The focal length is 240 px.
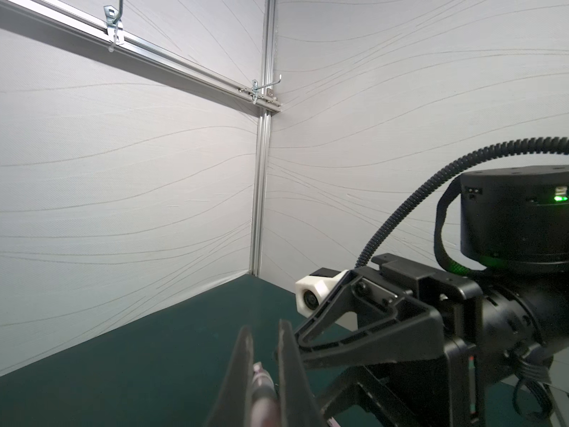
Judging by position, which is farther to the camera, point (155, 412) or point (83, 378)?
point (83, 378)

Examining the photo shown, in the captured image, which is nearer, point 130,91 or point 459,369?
point 459,369

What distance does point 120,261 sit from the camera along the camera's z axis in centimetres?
51.0

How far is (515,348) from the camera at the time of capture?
0.471 ft

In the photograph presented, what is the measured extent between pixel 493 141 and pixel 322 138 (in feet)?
1.26

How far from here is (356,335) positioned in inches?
5.06

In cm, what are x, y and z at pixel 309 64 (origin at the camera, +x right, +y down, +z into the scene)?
(7.4, -44.0, 75.3)

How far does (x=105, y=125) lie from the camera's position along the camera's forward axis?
44.4 cm

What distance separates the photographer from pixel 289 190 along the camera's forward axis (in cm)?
82.8

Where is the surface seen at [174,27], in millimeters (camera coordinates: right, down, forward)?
(-262, -413, 526)

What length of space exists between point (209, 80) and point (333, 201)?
1.541 ft

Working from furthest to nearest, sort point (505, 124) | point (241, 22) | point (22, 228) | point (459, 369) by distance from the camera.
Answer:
point (241, 22), point (505, 124), point (22, 228), point (459, 369)

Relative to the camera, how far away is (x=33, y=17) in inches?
12.50

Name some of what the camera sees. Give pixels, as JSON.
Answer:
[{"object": "pen", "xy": [260, 384]}]

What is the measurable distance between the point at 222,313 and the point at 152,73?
1.880ft

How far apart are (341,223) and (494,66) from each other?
45.3cm

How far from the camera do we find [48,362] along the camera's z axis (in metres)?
0.40

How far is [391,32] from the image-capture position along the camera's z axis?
624mm
